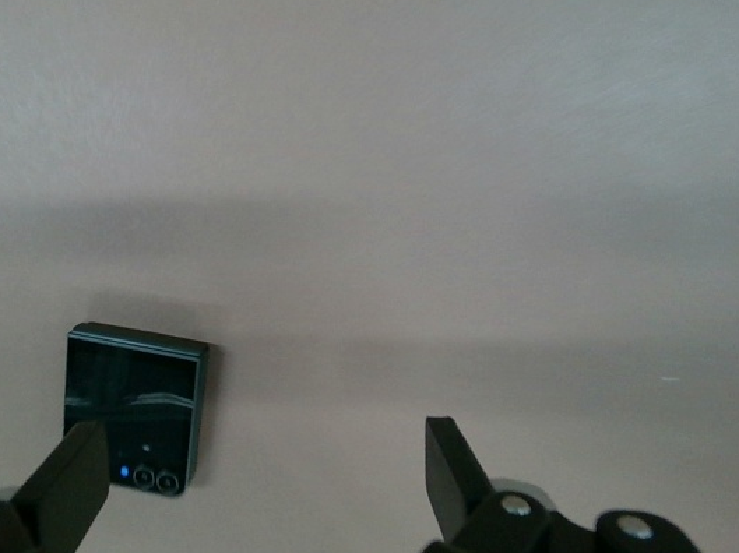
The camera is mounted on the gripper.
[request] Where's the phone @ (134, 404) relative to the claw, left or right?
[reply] left
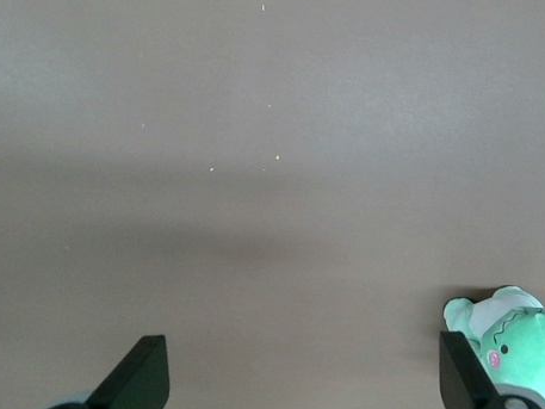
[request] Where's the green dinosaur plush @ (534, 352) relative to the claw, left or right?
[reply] right
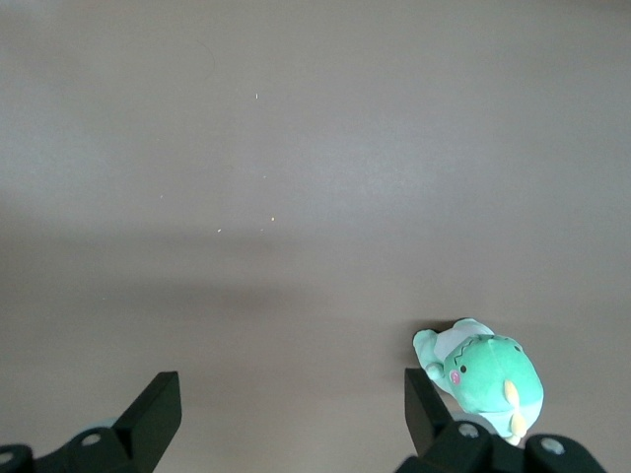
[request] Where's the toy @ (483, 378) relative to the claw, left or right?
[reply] right
